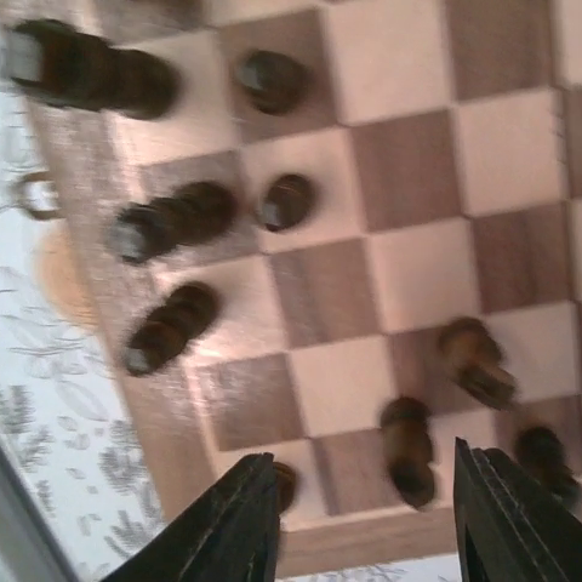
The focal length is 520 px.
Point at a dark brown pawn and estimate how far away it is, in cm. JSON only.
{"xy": [405, 412], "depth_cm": 16.1}
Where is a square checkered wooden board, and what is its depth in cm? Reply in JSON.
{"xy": [524, 136], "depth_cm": 14.3}
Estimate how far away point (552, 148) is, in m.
0.144
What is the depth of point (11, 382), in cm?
18.7
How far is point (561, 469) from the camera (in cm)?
15.1
